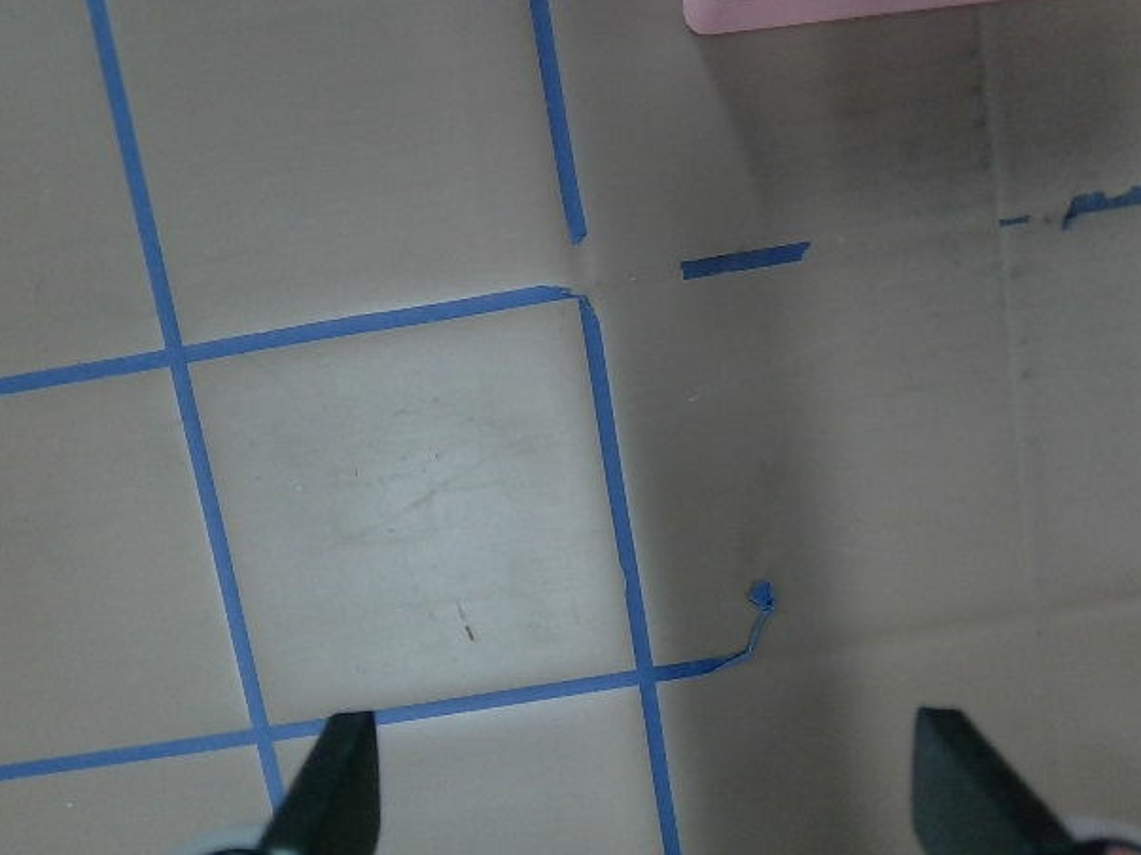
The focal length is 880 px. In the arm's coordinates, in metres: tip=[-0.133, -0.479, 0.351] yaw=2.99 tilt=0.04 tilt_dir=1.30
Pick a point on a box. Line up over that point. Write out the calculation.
Box: pixel (920, 4)
Where the gripper would land: (606, 412)
Gap right in the image: about 0.163 m
Gap up in the image: about 0.216 m
Image right, in the arm's axes = (cos(yaw), sin(yaw)) = (cos(2.99), sin(2.99)) = (-0.989, 0.151)
Image up, in the arm's axes = (-sin(yaw), cos(yaw)) = (-0.151, -0.989)
Move = gap right * image right + gap up * image up = 0.163 * (-0.989, 0.151) + 0.216 * (-0.151, -0.989) = (-0.194, -0.189) m
Goal = tip + move = (-0.133, -0.479) + (-0.194, -0.189) = (-0.327, -0.668) m
Length of the move = sqrt((-0.194)^2 + (-0.189)^2) = 0.271 m
Lined up before the move (within 0.02 m)? 0.271 >= 0.02, so no
